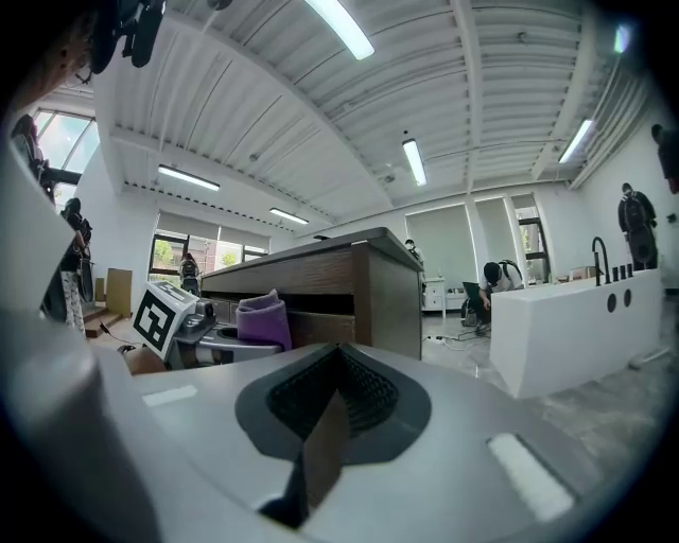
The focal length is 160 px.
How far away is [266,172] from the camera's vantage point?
8.978ft

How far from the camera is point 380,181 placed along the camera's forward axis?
3208 millimetres

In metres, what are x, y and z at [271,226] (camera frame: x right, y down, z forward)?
(-2.341, -1.376, 5.365)

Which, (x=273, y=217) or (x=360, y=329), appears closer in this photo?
(x=360, y=329)

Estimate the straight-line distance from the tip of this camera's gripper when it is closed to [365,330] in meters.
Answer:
0.061

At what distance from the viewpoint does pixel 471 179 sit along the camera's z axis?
8.403ft

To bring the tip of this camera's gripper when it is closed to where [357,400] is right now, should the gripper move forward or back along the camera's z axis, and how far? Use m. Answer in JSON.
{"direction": "back", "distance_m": 0.022}

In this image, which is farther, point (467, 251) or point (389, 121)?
point (467, 251)

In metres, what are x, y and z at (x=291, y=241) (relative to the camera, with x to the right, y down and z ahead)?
(-1.750, -0.914, 5.927)

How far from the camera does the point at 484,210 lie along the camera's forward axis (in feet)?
9.581

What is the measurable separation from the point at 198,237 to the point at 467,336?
5992mm

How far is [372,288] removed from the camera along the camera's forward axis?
16.3cm

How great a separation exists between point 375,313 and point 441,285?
347.3cm

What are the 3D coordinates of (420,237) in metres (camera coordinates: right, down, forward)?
(2.087, -0.713, 3.753)

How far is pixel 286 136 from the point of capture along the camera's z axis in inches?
78.63

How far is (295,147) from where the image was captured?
2248 millimetres

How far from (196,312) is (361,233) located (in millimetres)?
247

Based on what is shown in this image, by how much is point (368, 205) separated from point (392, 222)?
0.787 meters

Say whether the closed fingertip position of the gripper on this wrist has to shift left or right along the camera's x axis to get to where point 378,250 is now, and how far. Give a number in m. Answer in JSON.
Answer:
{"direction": "right", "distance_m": 0.055}

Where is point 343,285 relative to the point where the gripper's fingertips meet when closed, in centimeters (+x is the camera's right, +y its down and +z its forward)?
(1.3, -3.1, 6.8)

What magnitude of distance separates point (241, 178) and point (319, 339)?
11.530ft

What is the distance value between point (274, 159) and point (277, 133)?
57.5 centimetres

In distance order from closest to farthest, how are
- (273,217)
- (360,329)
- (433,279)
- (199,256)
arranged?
(360,329), (433,279), (199,256), (273,217)

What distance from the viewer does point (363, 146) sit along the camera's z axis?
2284 millimetres

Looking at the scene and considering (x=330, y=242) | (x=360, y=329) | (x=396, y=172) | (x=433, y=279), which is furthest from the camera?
(x=433, y=279)

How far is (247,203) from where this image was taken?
377.4 centimetres

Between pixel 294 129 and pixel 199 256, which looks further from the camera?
pixel 199 256
